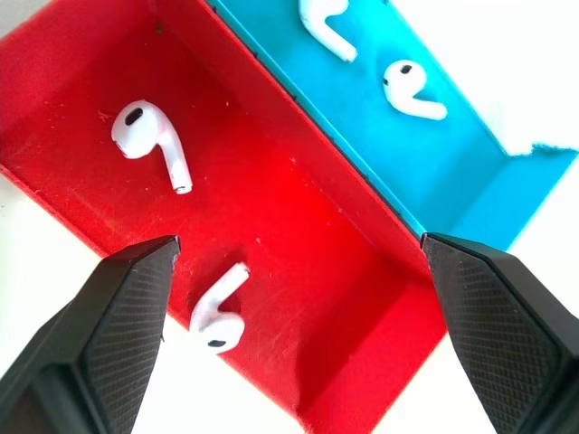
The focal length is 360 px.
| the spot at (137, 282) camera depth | 74 mm |
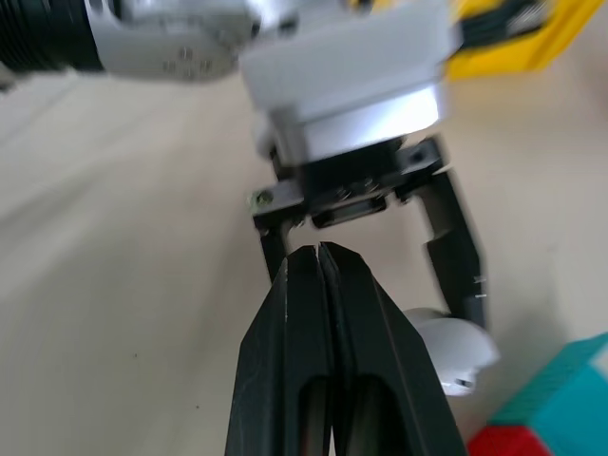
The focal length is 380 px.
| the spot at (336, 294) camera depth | 71 mm |
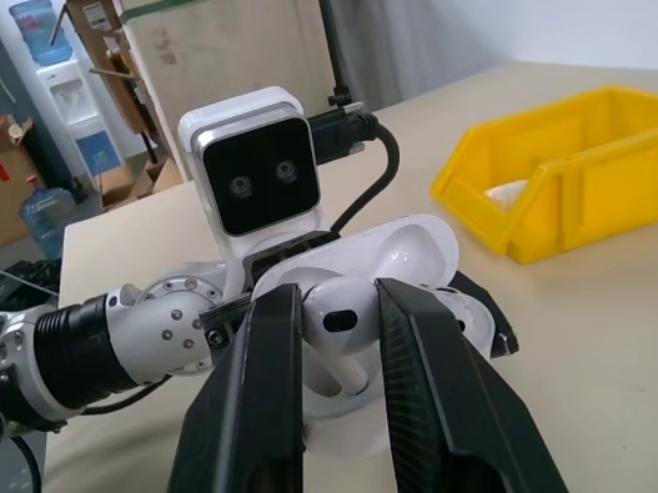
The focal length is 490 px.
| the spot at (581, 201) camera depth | 361 mm |
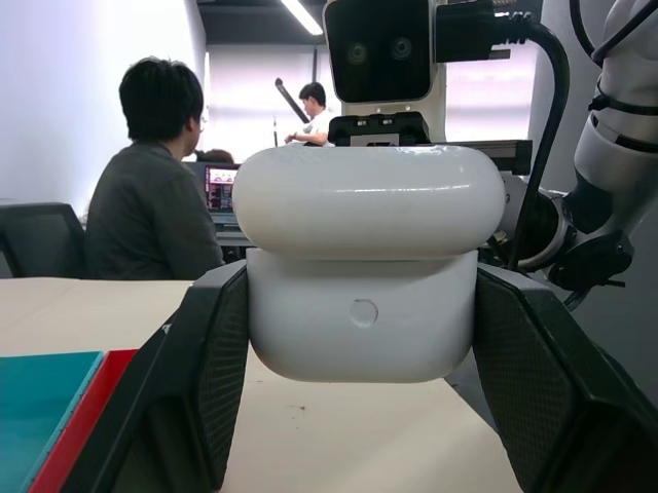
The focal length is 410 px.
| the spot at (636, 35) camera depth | 243 mm |
